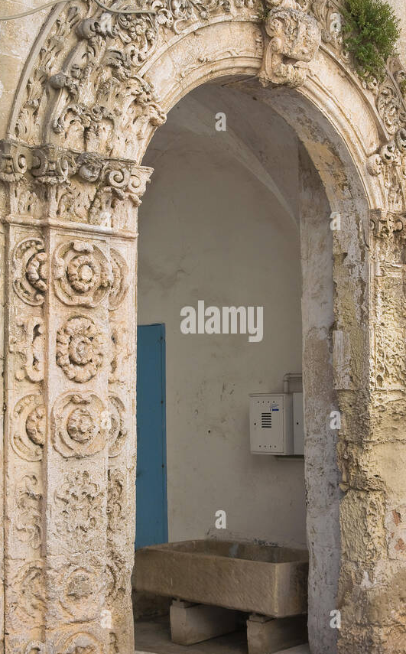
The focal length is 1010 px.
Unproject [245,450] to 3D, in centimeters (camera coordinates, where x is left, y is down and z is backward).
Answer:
(-34, 98, -791)

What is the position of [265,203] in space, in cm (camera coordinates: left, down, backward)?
(-49, -97, -788)

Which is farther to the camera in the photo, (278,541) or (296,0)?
(278,541)

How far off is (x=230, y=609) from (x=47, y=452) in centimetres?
331

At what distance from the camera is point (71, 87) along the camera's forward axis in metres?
4.54

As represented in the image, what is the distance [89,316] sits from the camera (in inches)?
180

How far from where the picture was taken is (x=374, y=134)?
241 inches

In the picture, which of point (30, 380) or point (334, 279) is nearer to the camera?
point (30, 380)

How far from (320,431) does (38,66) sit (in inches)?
119

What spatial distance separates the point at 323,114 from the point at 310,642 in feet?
10.9

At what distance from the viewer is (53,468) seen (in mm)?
4391

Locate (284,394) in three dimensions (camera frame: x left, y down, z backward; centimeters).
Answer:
(-60, 50, -741)

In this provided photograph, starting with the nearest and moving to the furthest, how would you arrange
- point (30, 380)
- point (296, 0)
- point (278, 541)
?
1. point (30, 380)
2. point (296, 0)
3. point (278, 541)

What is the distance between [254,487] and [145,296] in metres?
2.01

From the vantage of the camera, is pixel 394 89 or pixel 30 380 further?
pixel 394 89

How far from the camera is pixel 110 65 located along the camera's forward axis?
472 cm

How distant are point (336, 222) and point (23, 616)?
3121 mm

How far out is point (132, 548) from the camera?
15.2 feet

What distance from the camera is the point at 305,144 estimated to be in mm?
6076

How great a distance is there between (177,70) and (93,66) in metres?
0.56

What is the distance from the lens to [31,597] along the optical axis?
4.33 metres

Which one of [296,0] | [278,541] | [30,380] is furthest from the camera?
[278,541]

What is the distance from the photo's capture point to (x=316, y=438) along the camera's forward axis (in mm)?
6457
